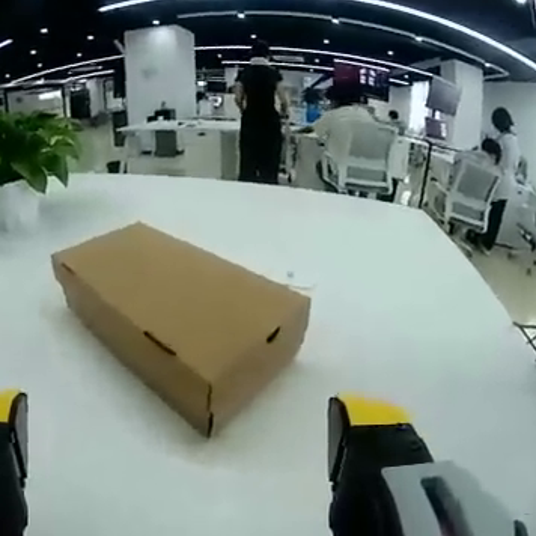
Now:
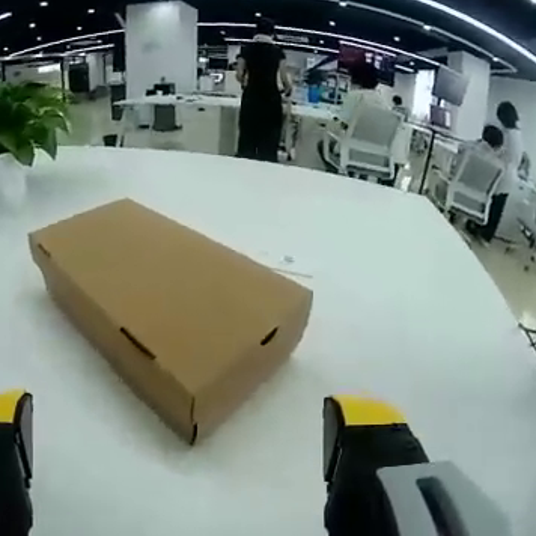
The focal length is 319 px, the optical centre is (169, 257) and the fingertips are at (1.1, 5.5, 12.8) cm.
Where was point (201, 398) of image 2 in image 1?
[217, 387]
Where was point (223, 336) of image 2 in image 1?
[232, 335]
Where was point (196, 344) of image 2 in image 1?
[210, 342]
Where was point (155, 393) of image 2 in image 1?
[174, 391]
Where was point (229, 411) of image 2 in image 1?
[242, 406]
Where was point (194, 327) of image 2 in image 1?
[208, 329]
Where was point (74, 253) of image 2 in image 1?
[97, 271]
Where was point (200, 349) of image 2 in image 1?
[214, 346]
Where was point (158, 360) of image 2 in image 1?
[179, 356]
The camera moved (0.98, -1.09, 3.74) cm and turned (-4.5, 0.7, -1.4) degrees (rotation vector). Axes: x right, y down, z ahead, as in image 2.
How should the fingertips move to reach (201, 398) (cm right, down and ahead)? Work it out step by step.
Match in image 1: (217, 387)
Lens distortion: noticeable, but triangulation still works here
With the camera's turn undone = (217, 387) rotated by (4.5, -0.7, 1.4) degrees = (209, 359)
Shift in y = 359 - 398 = -39 px
Pixels from centre = 359 - 257 = 102 px
Depth = (focal length * move down - pixels from centre * move ahead) / shift = (319 * (-1.09) - 102 * 3.74) / (-39) = (-347.71 - 381.48) / (-39) = -729.19 / (-39) = 18.7 cm
Right of the camera ~ 2.0 cm
Down from the camera ~ 8.9 cm
From the fingertips = (right, down, depth) - fingertips = (2.0, 8.9, 18.7) - (1.1, 5.5, 12.8) = (0.9, 3.4, 5.9) cm
Between the fingers? no
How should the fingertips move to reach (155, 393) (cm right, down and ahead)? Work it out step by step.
Match in image 1: (174, 391)
Lens distortion: small
With the camera's turn undone = (174, 391) rotated by (4.5, -0.7, 1.4) degrees = (167, 362)
Shift in y = 362 - 393 = -31 px
Pixels from centre = 362 - 257 = 105 px
Depth = (focal length * move down - pixels from centre * move ahead) / shift = (319 * (-1.09) - 105 * 3.74) / (-31) = (-347.71 - 392.7) / (-31) = -740.41 / (-31) = 23.9 cm
Right of the camera ~ -1.1 cm
Down from the camera ~ 11.0 cm
From the fingertips = (right, down, depth) - fingertips = (-1.1, 11.0, 23.9) - (1.1, 5.5, 12.8) = (-2.2, 5.5, 11.1) cm
Between the fingers? no
